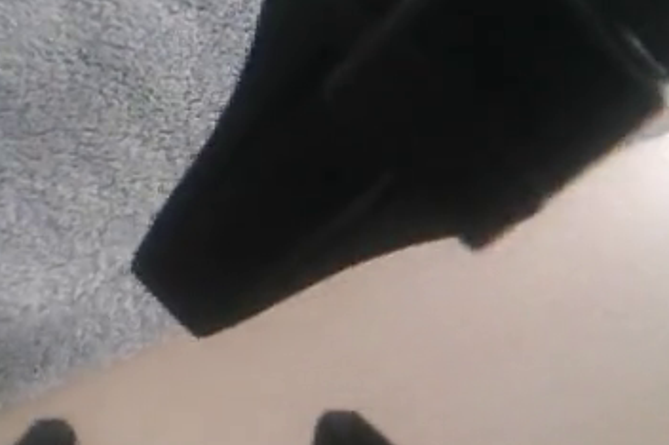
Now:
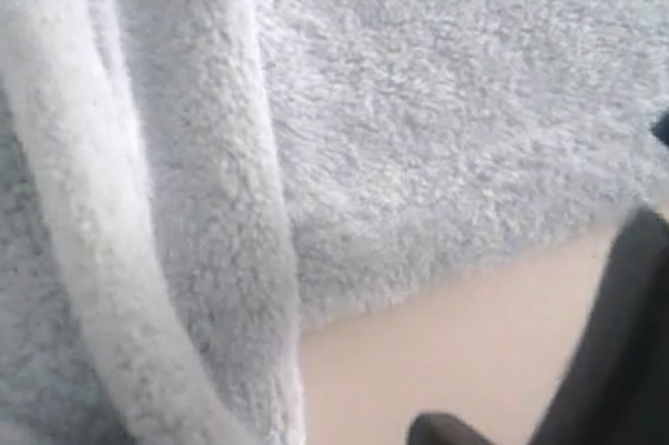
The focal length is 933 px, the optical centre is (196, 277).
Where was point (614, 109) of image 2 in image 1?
hidden
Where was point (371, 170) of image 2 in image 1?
[14, 273]
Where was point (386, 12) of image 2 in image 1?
[28, 123]
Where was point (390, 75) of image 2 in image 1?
[32, 182]
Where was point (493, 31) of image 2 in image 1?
[134, 134]
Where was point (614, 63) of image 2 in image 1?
hidden
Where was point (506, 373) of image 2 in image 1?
out of view
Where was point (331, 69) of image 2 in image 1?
out of view
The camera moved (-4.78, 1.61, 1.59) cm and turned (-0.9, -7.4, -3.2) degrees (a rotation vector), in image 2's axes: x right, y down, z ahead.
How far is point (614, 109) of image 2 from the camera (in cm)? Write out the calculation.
Match in image 1: hidden, so can't triangulate
Estimated depth ≈ 20.6 cm
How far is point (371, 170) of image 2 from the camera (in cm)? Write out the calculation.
Match in image 1: (14, 273)
Lens distortion: small
With the camera's turn undone = (14, 273) rotated by (0.9, 7.4, 3.2) degrees = (137, 252)
Shift in x = 137 - 371 = -234 px
Pixels from centre = 137 - 196 = -59 px
Depth = (focal length · move right - pixels from centre · move ahead) / shift = (933 · (-4.78) - (-59) · 1.59) / (-234) = (-4459.74 - (-93.81)) / (-234) = -4365.93 / (-234) = 18.7 cm
